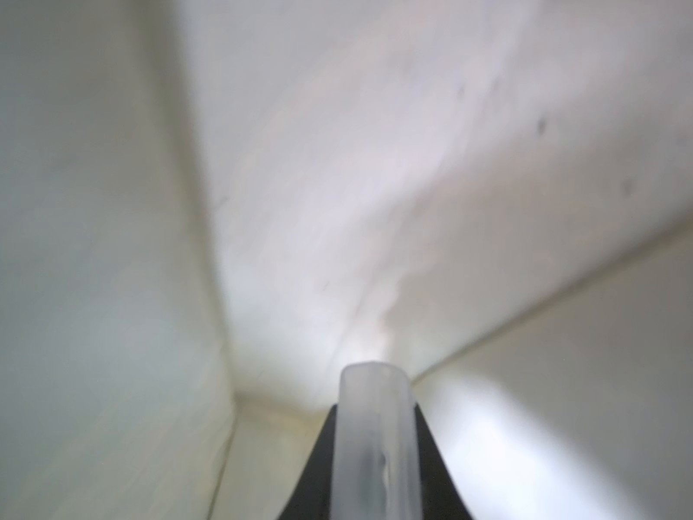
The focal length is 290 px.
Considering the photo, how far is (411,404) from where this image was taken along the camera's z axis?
80mm

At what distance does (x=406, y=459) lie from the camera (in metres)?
0.072

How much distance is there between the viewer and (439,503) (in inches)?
2.31

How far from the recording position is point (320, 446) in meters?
0.074

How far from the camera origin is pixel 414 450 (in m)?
0.072
